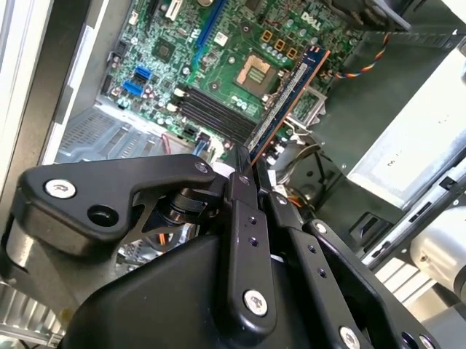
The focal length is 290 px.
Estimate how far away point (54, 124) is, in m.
0.220
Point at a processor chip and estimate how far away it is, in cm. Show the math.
Location: (256, 78)
Opposite edges: (242, 68), (273, 85)
Apparent size = √((273 - 242)² + (85 - 68)²) = 35 px
Real size ≈ 4.5 cm
Depth = focal length · real size / apparent size = 290 · 4.5 / 35 = 37.3 cm
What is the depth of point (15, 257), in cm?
7.2
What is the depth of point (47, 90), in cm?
20.4
